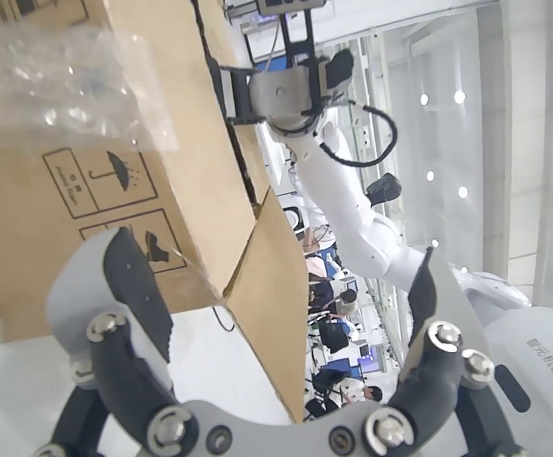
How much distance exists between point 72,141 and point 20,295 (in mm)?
103

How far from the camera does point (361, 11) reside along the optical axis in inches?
179.35

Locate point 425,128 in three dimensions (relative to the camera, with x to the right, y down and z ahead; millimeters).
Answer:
(3135, -2109, 6051)

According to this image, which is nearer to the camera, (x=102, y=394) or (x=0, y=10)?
(x=102, y=394)

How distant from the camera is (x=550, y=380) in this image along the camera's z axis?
0.321 m

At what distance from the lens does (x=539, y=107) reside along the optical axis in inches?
160.70

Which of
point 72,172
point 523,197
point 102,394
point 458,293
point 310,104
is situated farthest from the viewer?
point 523,197

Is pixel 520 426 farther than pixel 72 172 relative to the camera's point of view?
Yes

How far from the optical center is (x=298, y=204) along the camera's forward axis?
218.8cm

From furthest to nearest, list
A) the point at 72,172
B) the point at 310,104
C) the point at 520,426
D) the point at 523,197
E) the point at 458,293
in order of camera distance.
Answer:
1. the point at 523,197
2. the point at 520,426
3. the point at 310,104
4. the point at 72,172
5. the point at 458,293

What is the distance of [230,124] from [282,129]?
9.2 cm

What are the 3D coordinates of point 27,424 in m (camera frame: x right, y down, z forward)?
(-0.154, 0.121, 0.168)

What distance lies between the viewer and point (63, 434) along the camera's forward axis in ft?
0.224

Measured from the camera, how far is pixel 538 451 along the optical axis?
0.291 metres

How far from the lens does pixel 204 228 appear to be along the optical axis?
15.7 centimetres

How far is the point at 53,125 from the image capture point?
11.5 cm

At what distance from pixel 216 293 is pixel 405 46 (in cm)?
709.3

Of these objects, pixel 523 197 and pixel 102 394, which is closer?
pixel 102 394

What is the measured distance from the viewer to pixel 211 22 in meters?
0.289

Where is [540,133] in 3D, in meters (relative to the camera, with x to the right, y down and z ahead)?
(4.079, -1.481, 4.247)

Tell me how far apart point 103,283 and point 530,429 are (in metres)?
0.470

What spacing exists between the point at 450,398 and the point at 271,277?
7.45 inches

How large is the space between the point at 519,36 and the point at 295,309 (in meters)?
5.470
